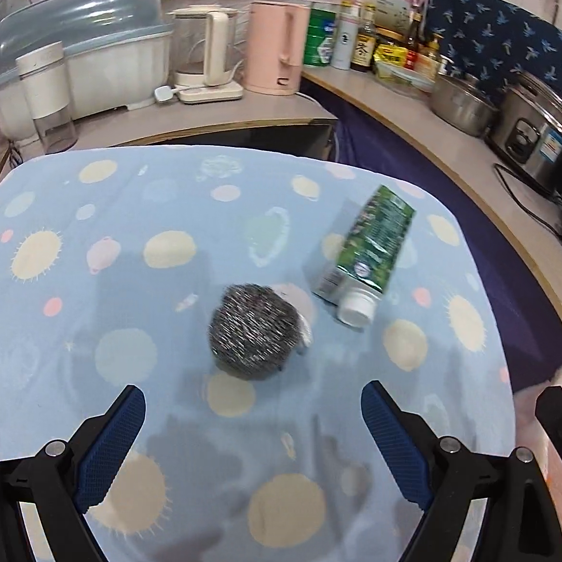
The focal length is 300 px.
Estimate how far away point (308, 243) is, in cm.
26.9
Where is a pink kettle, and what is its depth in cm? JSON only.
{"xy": [274, 47], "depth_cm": 47.0}
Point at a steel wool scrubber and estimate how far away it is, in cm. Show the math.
Pixel: (253, 334)
Edge pixels: (214, 312), (291, 352)
Size in pixels = √((291 - 214)² + (352 - 312)²) = 87 px
True size ≈ 5.3 cm
Distance from the camera = focal length · true size / size in pixels = 300 · 5.3 / 87 = 18.3 cm
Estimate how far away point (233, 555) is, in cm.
13.8
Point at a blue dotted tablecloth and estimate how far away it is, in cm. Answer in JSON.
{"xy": [57, 278], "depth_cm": 22.9}
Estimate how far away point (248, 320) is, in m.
0.173
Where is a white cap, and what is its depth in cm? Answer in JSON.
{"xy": [357, 308], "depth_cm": 20.8}
